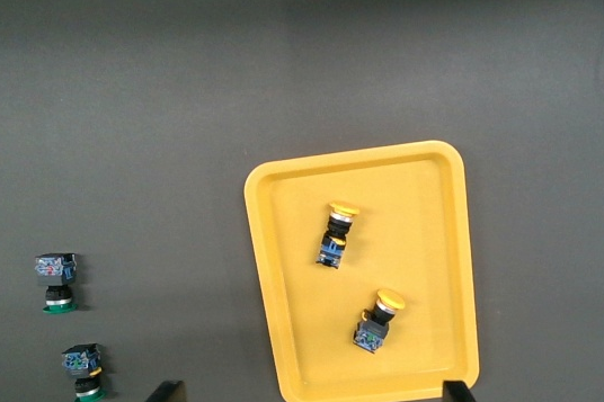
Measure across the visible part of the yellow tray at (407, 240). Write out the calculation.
True size ~ 26.2 cm
Edge pixels: (262, 290), (470, 264)
Size in pixels = sqrt((470 - 262)**2 + (290 - 264)**2) = 210 px
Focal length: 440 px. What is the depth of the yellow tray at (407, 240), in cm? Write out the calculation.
Distance = focal length * true size / size in pixels = 440 * 26.2 / 210 = 54.9 cm
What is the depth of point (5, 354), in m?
0.621
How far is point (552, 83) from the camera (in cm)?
51.5
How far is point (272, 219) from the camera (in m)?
0.558
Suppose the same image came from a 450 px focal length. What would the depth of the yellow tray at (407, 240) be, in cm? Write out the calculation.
Distance = focal length * true size / size in pixels = 450 * 26.2 / 210 = 56.1 cm
